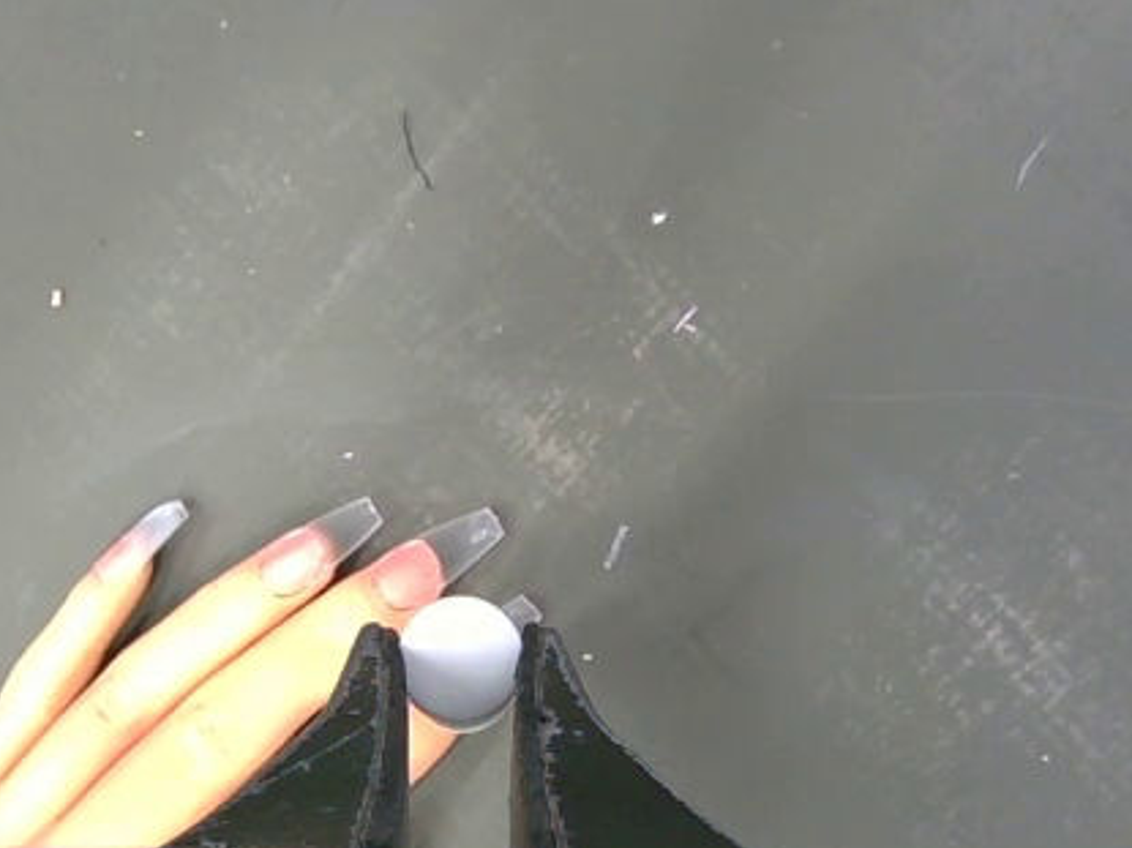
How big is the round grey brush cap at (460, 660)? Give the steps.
Real size ≈ 1.6 cm
Opposite edges: (460, 598), (460, 732)
Size in pixels = 732 − 598 = 134 px
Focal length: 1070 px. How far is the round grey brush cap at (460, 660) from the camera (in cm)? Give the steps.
Depth = focal length × real size ÷ size in pixels = 1070 × 1.6 ÷ 134 = 12.8 cm
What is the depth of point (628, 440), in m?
0.175
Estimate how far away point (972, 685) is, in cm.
16.7
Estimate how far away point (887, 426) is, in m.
0.165
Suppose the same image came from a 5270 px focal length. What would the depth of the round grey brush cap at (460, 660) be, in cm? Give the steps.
Depth = focal length × real size ÷ size in pixels = 5270 × 1.6 ÷ 134 = 62.9 cm
